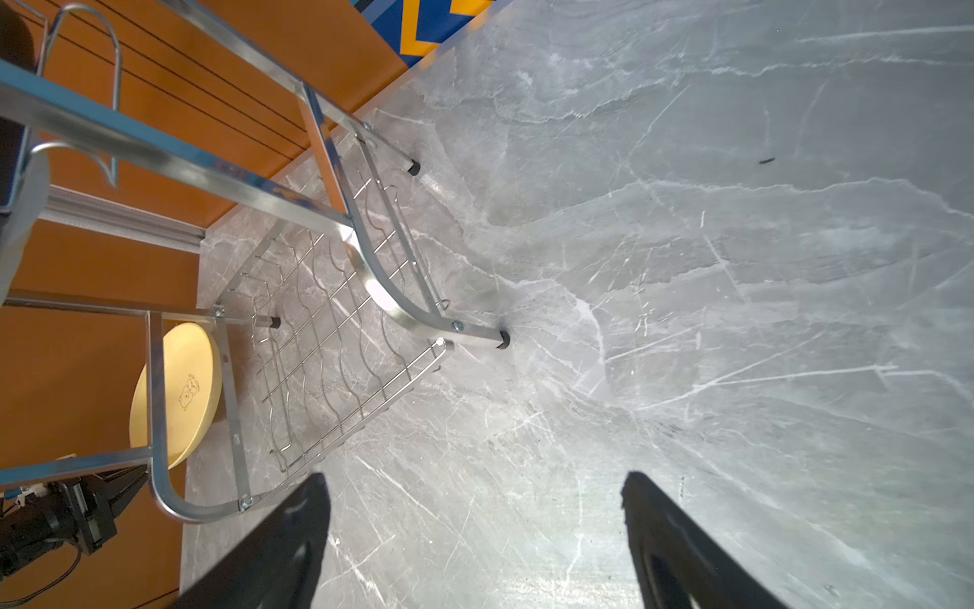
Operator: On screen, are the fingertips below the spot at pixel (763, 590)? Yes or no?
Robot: No.
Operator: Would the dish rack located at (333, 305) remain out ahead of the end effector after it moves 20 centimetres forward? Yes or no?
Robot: Yes
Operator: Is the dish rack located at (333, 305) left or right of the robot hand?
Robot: The answer is left.
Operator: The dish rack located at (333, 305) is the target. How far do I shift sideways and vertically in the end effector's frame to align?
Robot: Go 18.6 centimetres left and 13.1 centimetres down.
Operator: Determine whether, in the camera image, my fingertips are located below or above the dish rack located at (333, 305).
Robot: The fingertips appear below the dish rack located at (333, 305) in the camera image.
